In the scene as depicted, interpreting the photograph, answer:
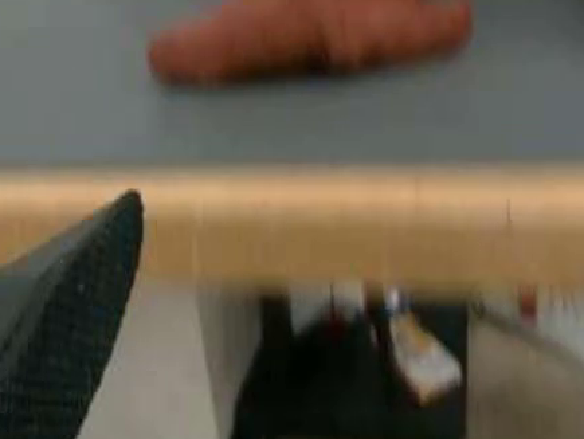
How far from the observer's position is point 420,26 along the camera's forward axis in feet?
0.967

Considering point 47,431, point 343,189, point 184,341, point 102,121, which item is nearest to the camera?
point 47,431

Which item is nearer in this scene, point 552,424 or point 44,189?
point 44,189

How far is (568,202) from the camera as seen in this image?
0.189 m

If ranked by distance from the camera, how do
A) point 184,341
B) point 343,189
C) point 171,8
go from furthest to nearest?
point 184,341 → point 171,8 → point 343,189

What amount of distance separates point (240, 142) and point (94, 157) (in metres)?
0.057

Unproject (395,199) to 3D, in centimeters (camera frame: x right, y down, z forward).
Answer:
(3.4, -0.5, 20.5)

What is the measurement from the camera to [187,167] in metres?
0.242

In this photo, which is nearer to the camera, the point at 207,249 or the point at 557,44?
the point at 207,249

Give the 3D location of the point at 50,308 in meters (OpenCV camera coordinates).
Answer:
(-0.032, 0.009, 0.090)

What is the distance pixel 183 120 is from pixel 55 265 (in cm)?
18.8

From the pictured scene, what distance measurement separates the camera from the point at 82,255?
0.099 m

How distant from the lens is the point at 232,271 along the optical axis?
22.1 centimetres

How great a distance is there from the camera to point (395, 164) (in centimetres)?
22.2

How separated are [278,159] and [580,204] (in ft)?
0.344

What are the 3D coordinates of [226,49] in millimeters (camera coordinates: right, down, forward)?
(-29, -58, 300)

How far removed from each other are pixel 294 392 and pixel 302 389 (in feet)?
0.053

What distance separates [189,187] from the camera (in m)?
0.228

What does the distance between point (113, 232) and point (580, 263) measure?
0.462 feet

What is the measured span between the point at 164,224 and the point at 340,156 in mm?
63

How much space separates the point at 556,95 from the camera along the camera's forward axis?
25.0 cm

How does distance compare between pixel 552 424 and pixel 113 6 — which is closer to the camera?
pixel 113 6

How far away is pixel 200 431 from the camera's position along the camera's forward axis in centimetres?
119.7
